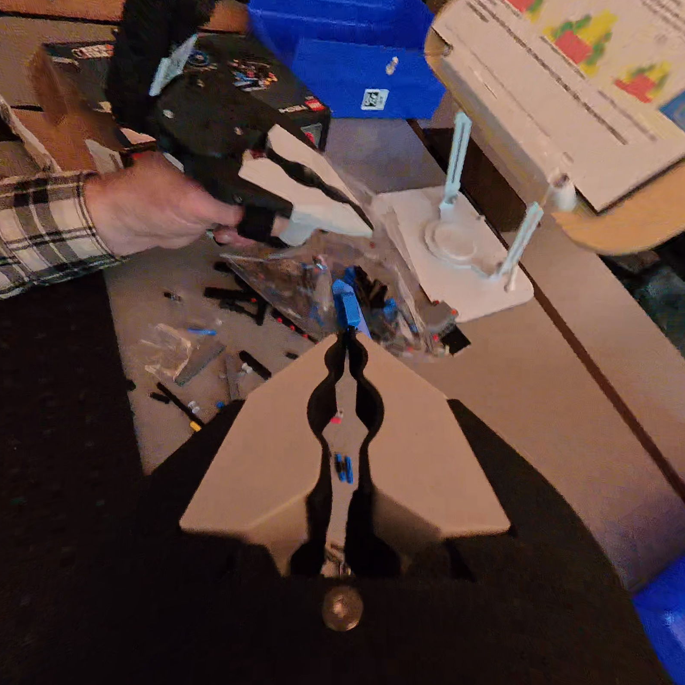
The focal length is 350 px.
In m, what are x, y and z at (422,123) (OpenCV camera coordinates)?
(0.144, -0.386, 0.651)

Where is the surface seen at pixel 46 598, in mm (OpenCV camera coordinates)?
(-185, 162, 208)

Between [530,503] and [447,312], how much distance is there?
352mm

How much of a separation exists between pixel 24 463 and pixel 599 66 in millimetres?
542

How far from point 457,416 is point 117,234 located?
11.99 inches

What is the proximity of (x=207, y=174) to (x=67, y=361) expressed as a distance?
192 millimetres

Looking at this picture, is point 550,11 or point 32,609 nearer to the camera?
point 32,609

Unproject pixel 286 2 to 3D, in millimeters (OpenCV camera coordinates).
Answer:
(-92, -555, 620)

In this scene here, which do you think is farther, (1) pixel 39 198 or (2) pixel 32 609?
(1) pixel 39 198

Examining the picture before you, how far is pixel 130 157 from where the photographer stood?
0.347 meters

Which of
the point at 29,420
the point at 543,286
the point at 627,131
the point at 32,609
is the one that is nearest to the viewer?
the point at 32,609

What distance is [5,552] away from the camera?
0.216 meters

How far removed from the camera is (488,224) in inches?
21.27

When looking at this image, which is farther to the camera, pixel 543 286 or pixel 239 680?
pixel 543 286

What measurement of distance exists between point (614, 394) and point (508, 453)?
45.5 centimetres

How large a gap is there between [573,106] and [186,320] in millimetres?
395

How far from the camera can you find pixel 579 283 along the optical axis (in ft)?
1.685

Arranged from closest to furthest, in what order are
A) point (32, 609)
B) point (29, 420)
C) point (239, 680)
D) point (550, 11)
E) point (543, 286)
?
1. point (239, 680)
2. point (32, 609)
3. point (29, 420)
4. point (550, 11)
5. point (543, 286)

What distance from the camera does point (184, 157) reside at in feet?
0.766

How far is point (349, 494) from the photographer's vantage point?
0.974 ft

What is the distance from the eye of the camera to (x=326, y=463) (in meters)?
0.075

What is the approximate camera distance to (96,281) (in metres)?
0.334

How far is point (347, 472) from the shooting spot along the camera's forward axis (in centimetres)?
30.2
